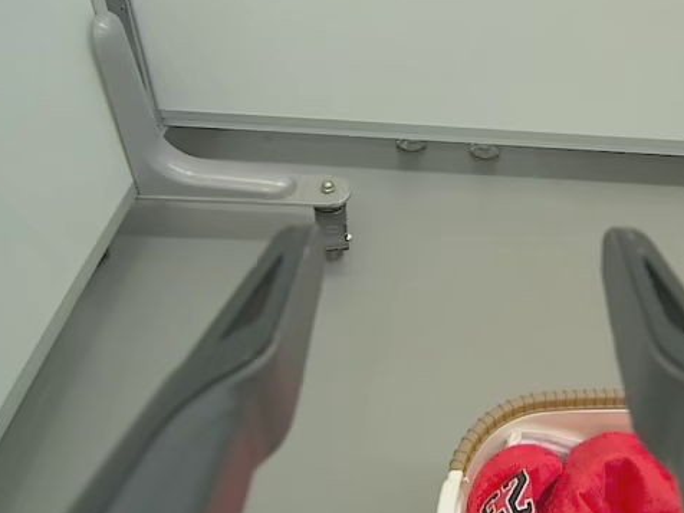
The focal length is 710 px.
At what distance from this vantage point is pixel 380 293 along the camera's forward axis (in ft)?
2.34

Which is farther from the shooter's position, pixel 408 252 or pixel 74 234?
pixel 408 252

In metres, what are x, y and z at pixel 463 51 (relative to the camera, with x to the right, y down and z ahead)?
(0.126, -0.213, 0.708)

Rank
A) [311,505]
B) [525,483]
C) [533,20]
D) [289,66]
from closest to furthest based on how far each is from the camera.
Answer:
[525,483] → [311,505] → [533,20] → [289,66]

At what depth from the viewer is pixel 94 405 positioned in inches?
25.20

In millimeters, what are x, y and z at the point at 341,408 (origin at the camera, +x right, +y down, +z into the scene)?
(2, 130, 621)

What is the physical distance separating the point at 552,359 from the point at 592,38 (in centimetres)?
32.7

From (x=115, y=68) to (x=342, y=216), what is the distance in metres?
0.25

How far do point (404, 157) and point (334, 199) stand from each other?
0.641ft

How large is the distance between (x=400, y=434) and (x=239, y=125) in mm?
403

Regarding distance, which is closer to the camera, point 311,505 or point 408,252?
point 311,505

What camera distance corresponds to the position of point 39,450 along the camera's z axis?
2.017 feet

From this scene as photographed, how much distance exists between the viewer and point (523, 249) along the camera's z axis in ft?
2.44

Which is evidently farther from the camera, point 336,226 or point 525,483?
point 336,226

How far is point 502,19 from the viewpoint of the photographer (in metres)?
0.68

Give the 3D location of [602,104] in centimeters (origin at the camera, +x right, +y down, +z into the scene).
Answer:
(28.4, -16.6, 72.9)

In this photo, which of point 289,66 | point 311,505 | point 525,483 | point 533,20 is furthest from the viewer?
point 289,66

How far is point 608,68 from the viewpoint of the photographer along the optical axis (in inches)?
27.49

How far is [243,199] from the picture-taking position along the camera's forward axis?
0.71 m

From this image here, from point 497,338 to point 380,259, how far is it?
6.08 inches

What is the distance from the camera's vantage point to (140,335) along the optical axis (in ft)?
2.27

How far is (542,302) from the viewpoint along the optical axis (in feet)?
2.27

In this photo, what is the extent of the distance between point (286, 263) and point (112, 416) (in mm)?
582
